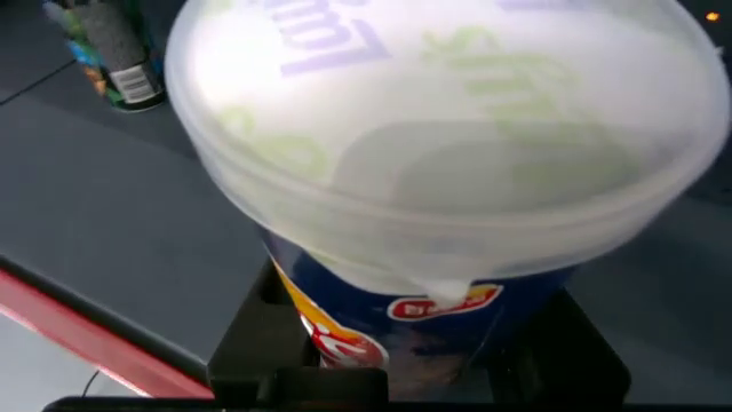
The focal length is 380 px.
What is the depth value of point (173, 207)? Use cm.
31
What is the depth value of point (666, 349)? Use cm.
25
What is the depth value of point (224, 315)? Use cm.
25
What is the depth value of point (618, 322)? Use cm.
26
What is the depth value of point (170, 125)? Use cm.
37
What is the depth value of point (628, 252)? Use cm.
29
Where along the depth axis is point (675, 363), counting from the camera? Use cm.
24
